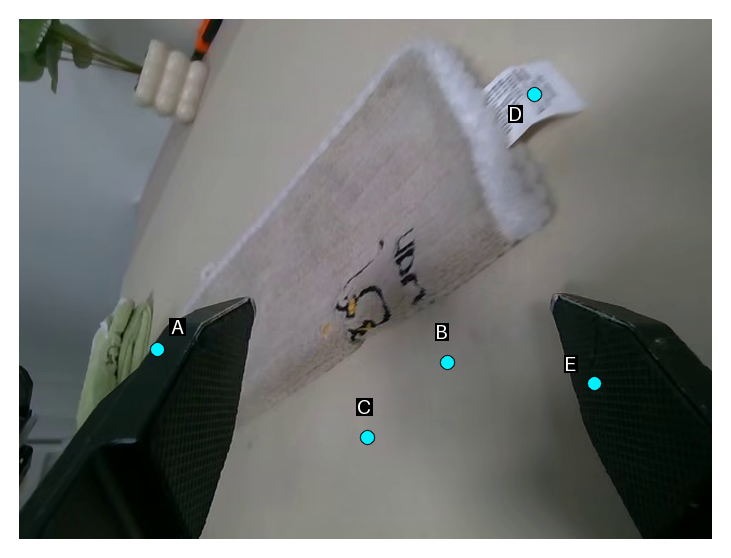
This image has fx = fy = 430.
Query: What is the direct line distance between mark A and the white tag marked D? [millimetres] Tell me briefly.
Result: Estimated: 119mm.
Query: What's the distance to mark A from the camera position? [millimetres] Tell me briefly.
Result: Depth: 69mm.
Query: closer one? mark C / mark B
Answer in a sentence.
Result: The nearer one is mark B.
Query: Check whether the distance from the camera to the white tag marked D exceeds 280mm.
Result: No
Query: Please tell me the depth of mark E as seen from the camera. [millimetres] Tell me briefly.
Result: 81mm or so.
